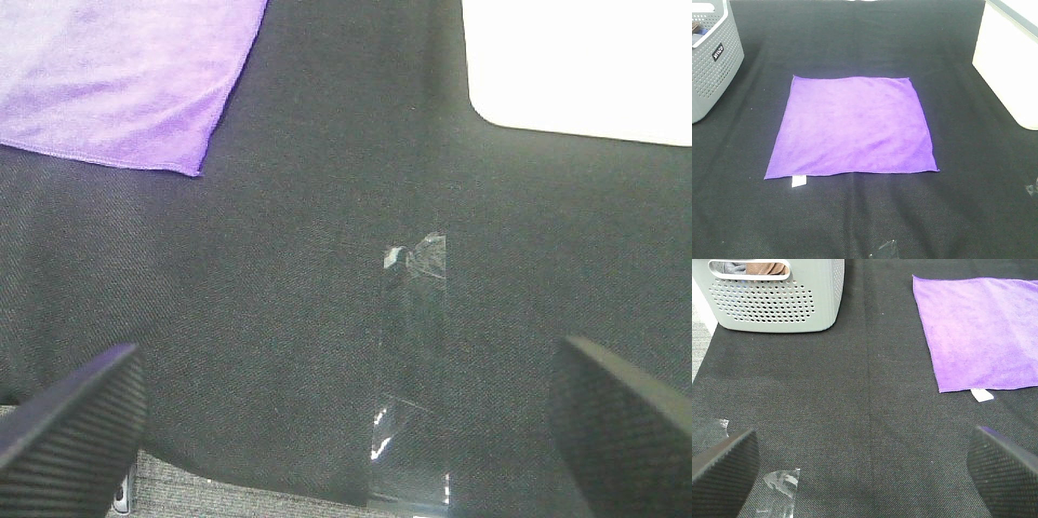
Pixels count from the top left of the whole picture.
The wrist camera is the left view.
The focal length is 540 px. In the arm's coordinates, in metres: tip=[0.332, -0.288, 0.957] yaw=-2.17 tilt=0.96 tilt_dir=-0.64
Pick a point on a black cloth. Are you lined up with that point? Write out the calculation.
Black cloth: at (292, 270)
Going straight down, the gripper lands at: (314, 515)
Error right in the picture ≈ -0.019 m
Error up in the picture ≈ 0.148 m
Picture right, in the arm's axes = (cos(yaw), sin(yaw)) = (cos(-2.17), sin(-2.17)) = (-0.564, -0.826)
Picture up, in the arm's axes = (-sin(yaw), cos(yaw)) = (0.826, -0.564)
Move = error right × picture right + error up × picture up = -0.019 × (-0.564, -0.826) + 0.148 × (0.826, -0.564) = (0.133, -0.068) m
New position = tip + move = (0.332, -0.288) + (0.133, -0.068) = (0.465, -0.356) m
Distance to move = √(0.133² + (-0.068)²) = 0.149 m
Lined up (within 0.02 m)? 0.149 ≥ 0.02, so no
